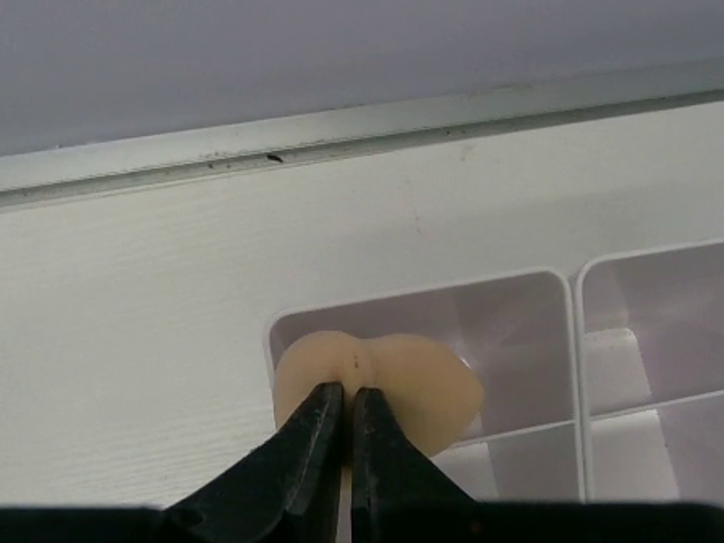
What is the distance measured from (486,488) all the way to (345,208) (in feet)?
0.528

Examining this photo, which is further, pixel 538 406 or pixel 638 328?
pixel 638 328

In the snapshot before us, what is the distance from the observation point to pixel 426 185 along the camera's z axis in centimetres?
34.9

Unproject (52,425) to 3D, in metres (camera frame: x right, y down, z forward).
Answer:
(-0.148, 0.074, 0.299)

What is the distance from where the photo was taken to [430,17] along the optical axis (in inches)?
12.27

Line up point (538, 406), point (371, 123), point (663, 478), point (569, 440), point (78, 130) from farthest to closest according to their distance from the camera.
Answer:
point (371, 123), point (78, 130), point (663, 478), point (538, 406), point (569, 440)

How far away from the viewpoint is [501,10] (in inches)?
12.49

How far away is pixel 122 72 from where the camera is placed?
30.3cm

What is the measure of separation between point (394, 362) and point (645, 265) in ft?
0.352

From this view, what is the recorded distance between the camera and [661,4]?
0.340 meters

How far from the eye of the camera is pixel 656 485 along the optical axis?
12.04 inches

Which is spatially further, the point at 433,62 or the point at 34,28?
the point at 433,62

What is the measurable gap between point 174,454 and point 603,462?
211 millimetres

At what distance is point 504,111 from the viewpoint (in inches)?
15.13

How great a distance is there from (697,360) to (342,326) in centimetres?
18.1

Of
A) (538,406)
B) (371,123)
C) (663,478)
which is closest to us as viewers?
(538,406)

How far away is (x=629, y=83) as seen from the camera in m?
0.394

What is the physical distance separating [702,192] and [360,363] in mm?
295

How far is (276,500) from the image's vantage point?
0.080 meters

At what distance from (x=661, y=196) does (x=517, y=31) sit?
12.2cm

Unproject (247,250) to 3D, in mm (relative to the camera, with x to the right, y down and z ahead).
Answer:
(-59, -10, 332)

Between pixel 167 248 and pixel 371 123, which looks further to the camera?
pixel 371 123

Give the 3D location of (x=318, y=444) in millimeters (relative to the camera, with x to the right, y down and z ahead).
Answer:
(-7, 29, 103)
